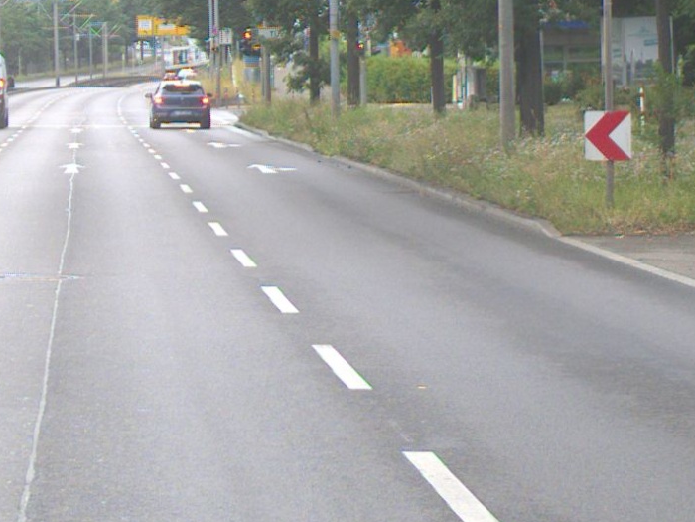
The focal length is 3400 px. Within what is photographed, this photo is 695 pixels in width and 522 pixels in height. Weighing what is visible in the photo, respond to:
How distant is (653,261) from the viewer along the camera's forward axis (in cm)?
2949

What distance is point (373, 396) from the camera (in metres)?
17.2

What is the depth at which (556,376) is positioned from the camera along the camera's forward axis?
18488mm

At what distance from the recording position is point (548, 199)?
126 feet
